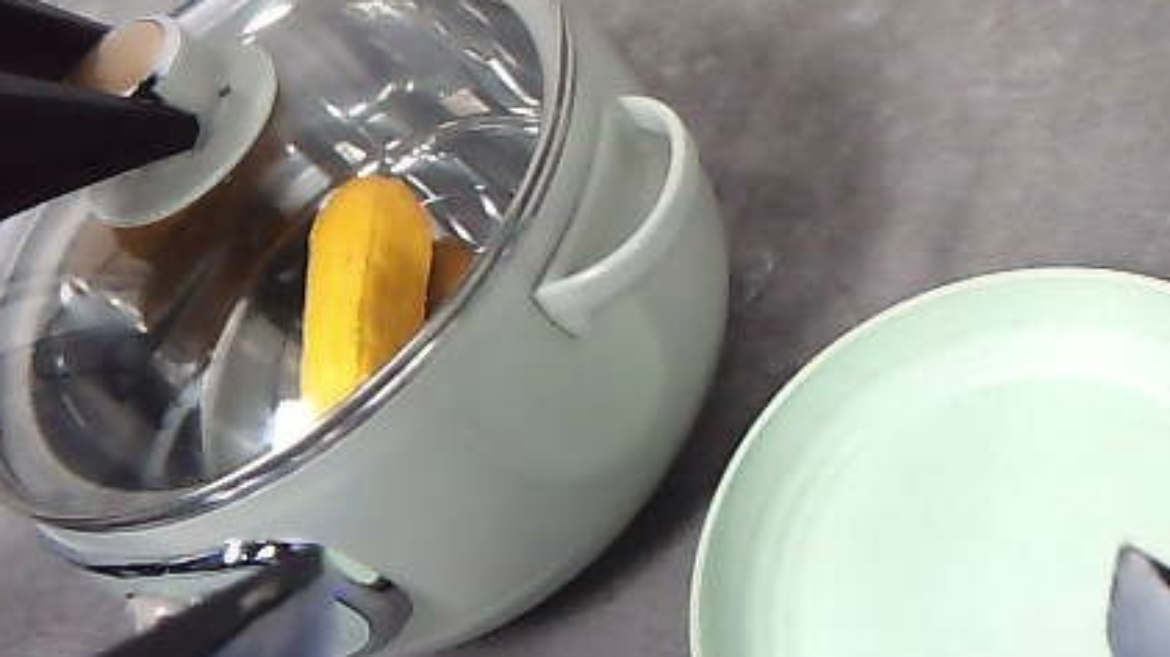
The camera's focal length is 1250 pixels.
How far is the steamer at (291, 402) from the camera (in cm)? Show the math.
Physical size ≈ 20.8 cm
Edge pixels: (134, 598), (579, 44)
Apparent size = sqrt((579 - 134)^2 + (598 - 44)^2) = 711 px
Distance from the camera = focal length * physical size / apparent size = 1250 * 20.8 / 711 = 36.6 cm
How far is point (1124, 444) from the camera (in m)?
0.376
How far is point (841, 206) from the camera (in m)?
0.475
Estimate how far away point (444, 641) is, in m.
0.400
